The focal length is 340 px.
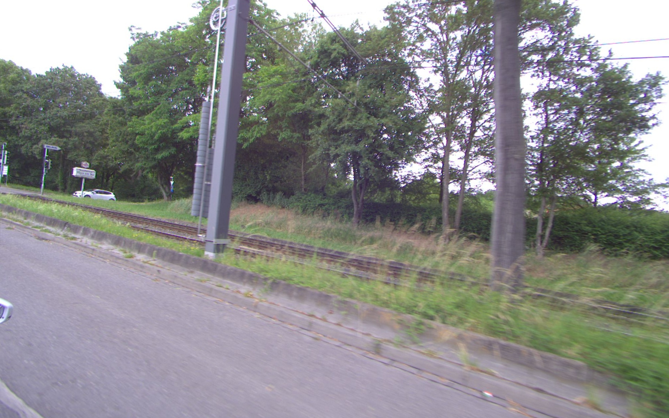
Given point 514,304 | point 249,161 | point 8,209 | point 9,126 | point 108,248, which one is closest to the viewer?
point 514,304

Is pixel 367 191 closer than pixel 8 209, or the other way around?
pixel 8 209

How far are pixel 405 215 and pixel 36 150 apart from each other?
40996mm

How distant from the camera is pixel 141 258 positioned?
23.2ft

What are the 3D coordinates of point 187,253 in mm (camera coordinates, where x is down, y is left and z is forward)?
(792, 3493, 8097)

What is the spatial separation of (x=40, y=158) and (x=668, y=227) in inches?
2044

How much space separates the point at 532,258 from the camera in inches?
550

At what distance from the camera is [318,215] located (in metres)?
21.5

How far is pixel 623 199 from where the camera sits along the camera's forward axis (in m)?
20.4

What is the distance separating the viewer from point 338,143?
57.1 feet

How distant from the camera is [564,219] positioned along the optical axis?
1614 centimetres

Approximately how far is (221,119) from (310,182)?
610 inches

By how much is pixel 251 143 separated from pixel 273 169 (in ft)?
10.2

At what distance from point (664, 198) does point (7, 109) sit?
5650 centimetres

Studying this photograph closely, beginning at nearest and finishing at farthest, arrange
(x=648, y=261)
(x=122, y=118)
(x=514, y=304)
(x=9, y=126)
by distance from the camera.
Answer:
(x=514, y=304), (x=648, y=261), (x=122, y=118), (x=9, y=126)

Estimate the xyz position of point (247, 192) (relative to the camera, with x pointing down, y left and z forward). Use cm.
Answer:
(-191, 663, 2583)

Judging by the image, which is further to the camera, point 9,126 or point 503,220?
point 9,126

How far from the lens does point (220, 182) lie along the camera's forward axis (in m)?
7.71

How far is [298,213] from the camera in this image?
22501 mm

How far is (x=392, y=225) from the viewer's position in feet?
64.3

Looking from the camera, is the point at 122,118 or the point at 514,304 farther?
the point at 122,118

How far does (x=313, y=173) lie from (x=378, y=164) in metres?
6.76

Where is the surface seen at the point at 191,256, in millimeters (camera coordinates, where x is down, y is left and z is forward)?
(715, 2823, 6720)
